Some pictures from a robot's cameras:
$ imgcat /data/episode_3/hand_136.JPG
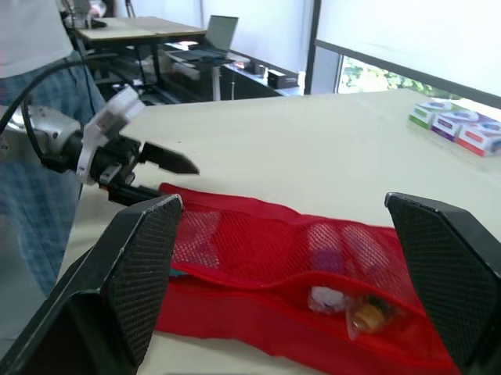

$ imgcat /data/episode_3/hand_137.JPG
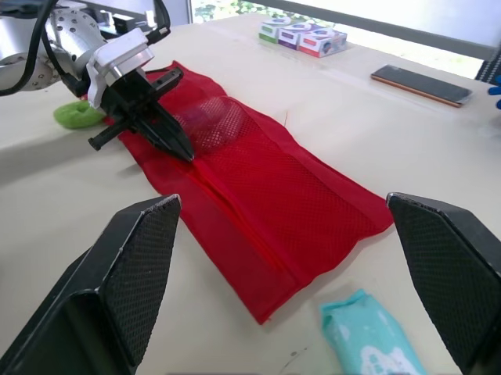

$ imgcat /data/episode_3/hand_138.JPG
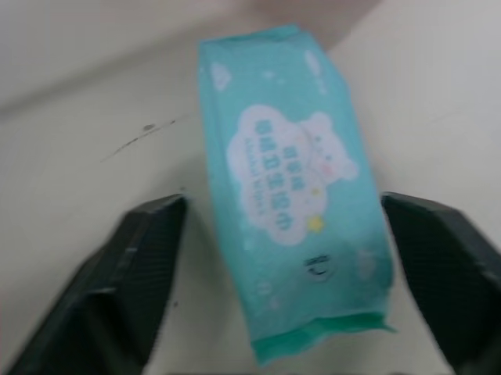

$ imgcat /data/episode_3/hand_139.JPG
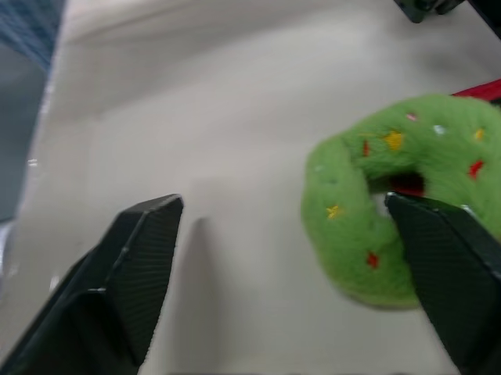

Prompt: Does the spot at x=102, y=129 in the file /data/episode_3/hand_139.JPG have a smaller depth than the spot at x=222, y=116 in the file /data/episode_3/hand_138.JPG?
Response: No

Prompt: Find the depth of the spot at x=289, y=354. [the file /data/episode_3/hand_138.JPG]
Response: 80 mm

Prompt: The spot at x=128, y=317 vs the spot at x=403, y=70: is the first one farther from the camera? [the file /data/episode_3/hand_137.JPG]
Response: No

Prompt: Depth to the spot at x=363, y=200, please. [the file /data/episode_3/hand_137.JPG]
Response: 298 mm

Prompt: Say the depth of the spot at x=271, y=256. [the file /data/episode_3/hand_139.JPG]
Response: 101 mm

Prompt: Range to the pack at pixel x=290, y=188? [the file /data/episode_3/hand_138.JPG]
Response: 86 mm

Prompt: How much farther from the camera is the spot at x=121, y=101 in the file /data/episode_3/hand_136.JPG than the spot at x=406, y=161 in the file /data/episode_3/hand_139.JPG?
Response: 201 mm

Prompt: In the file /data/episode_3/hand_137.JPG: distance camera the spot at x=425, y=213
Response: 81 mm

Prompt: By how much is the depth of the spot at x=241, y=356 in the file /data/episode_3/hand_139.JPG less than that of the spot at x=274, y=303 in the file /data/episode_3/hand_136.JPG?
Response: 168 mm

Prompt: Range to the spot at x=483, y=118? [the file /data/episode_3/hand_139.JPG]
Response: 89 mm

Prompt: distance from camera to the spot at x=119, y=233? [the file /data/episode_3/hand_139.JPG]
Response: 69 mm

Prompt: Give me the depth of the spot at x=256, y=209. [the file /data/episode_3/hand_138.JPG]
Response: 84 mm

